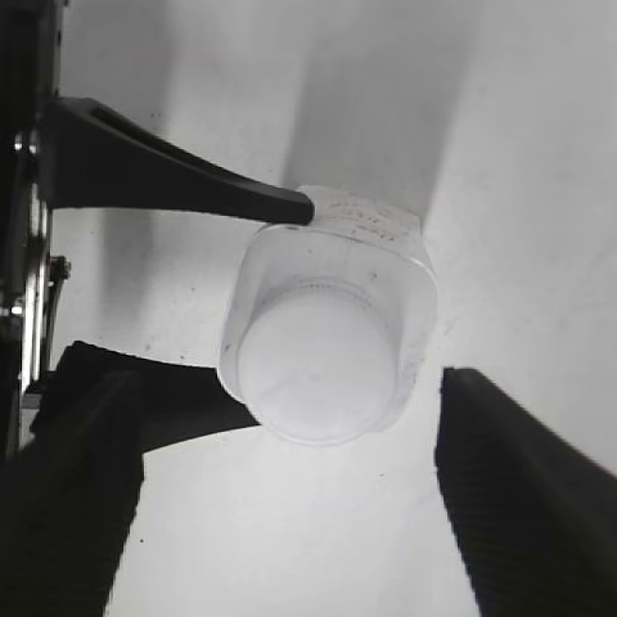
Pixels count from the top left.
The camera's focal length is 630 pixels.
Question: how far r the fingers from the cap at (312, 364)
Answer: It measures 22 millimetres.

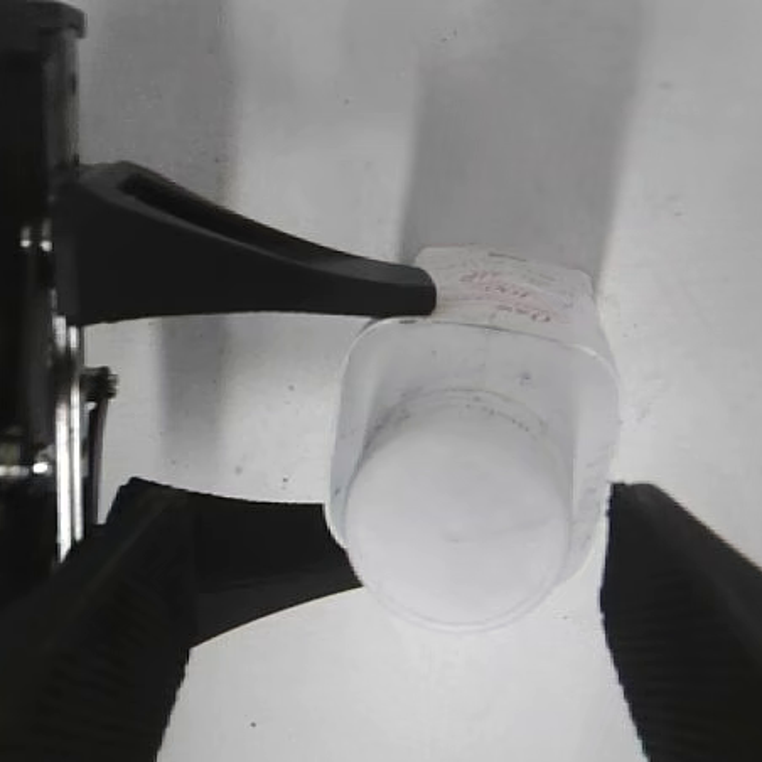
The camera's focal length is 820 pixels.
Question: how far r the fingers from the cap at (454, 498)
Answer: It measures 15 millimetres.

